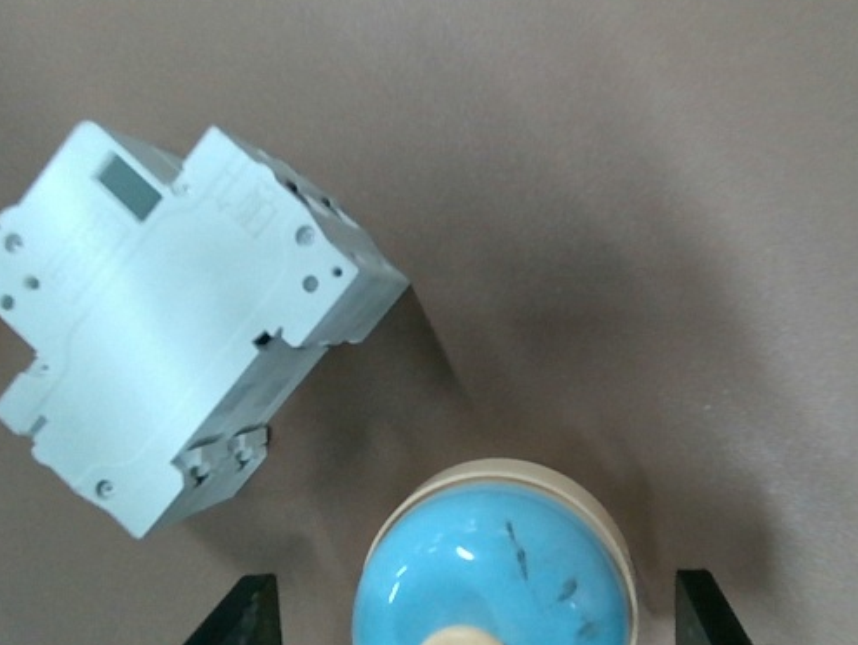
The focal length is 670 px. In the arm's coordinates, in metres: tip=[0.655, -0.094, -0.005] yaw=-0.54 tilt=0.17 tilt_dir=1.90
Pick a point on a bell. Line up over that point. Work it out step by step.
Bell: pixel (492, 614)
Going straight down, the gripper lands at: (477, 583)
Error right in the image ≈ 0.010 m
Error up in the image ≈ 0.010 m, after correcting for the viewing angle (in raw pixels, the point is below the landing spot)
Image right, in the arm's axes = (cos(yaw), sin(yaw)) = (cos(-0.54), sin(-0.54)) = (0.858, -0.514)
Image up, in the arm's axes = (-sin(yaw), cos(yaw)) = (0.514, 0.858)
Move = error right · image right + error up · image up = 0.010 · (0.858, -0.514) + 0.010 · (0.514, 0.858) = (0.014, 0.003) m
Target = tip + move = (0.655, -0.094) + (0.014, 0.003) = (0.669, -0.091) m
Distance to move = √(0.014² + 0.003²) = 0.014 m
Lined up before moving (within 0.02 m)? 0.014 < 0.02, so yes
